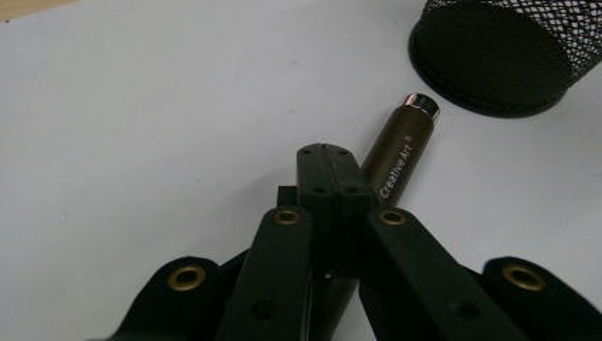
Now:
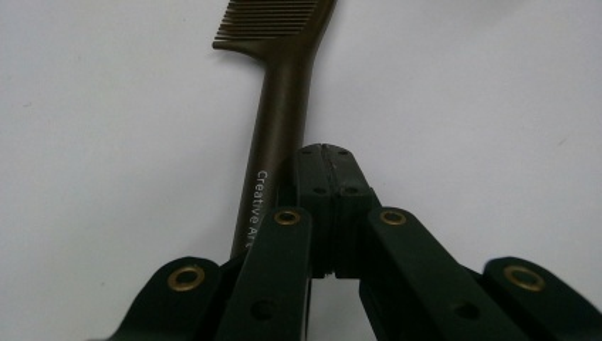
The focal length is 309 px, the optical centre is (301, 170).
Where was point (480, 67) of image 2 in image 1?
hidden
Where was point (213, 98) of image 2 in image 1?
hidden
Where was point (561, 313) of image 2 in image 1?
on the gripper
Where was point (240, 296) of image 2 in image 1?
on the gripper
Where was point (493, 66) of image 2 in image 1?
hidden
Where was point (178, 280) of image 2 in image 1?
on the gripper
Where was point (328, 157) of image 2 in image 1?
on the gripper
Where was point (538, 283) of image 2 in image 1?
on the gripper
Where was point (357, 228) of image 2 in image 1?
on the gripper
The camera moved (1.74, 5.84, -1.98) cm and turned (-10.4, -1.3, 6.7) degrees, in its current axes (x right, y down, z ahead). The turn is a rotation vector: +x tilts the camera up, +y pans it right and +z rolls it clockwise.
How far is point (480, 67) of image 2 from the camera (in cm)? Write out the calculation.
In image 1: hidden, so can't triangulate
Depth by eye ~ 13.4 cm
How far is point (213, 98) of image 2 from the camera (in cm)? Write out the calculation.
In image 1: hidden, so can't triangulate
Depth by eye ~ 13.3 cm
